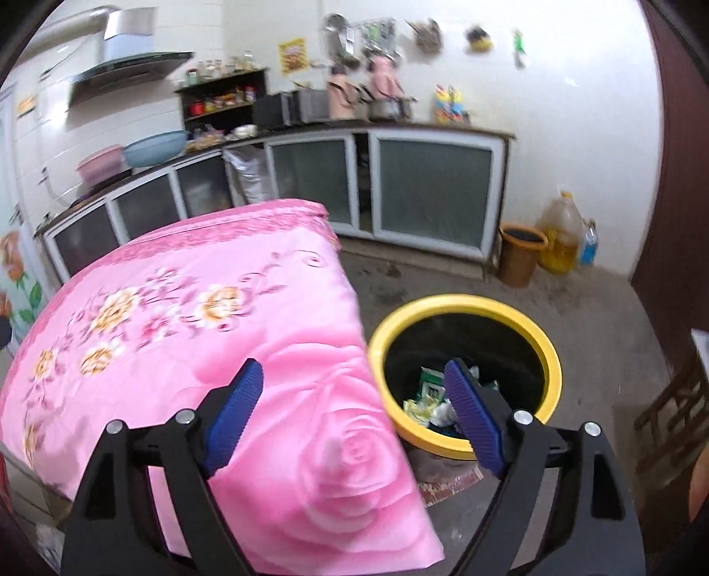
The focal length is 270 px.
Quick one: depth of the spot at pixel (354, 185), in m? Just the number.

1.348

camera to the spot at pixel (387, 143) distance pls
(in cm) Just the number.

111.9

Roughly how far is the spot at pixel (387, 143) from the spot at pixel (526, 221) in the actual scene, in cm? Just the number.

104.6

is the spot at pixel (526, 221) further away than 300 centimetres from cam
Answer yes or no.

No

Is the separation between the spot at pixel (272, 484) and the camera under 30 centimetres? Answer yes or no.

Yes

